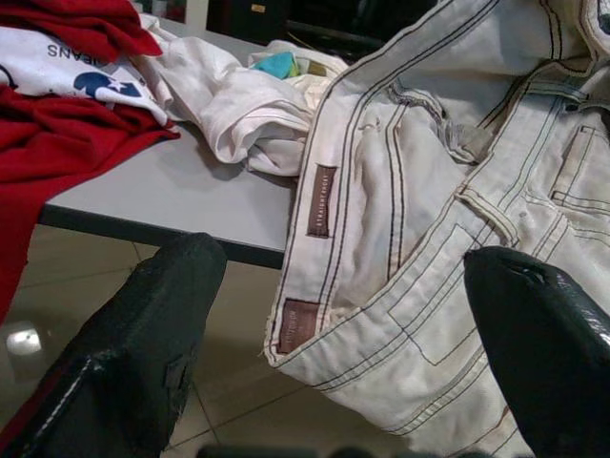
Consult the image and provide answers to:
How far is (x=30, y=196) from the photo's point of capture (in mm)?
240

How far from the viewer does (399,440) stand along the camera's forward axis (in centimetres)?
25.7

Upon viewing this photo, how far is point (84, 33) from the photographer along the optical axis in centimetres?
28.8

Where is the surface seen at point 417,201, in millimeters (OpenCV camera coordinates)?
(75, -20, 267)

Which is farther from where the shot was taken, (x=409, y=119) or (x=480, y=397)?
(x=409, y=119)

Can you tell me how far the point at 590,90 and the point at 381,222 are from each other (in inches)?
9.69

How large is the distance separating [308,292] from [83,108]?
0.709 feet

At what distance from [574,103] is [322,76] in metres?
0.344

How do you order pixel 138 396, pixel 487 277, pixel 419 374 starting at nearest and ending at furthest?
1. pixel 138 396
2. pixel 487 277
3. pixel 419 374

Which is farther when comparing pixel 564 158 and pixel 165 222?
pixel 564 158

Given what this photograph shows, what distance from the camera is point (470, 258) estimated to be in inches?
3.86

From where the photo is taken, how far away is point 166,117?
0.340m

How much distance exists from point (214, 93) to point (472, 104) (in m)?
0.244

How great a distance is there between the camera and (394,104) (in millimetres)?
359

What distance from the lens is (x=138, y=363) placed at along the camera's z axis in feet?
0.205

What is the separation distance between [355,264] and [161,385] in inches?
7.72

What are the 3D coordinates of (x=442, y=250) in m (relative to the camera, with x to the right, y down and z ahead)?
(0.089, 0.013, 0.260)

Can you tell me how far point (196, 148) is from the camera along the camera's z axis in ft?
1.142

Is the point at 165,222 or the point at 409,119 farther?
the point at 409,119

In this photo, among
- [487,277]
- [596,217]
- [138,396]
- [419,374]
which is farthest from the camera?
[596,217]

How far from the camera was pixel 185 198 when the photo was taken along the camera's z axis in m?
0.285

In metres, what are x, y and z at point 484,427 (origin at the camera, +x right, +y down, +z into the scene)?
(0.115, 0.130, 0.255)

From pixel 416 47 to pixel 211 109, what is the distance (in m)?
0.178
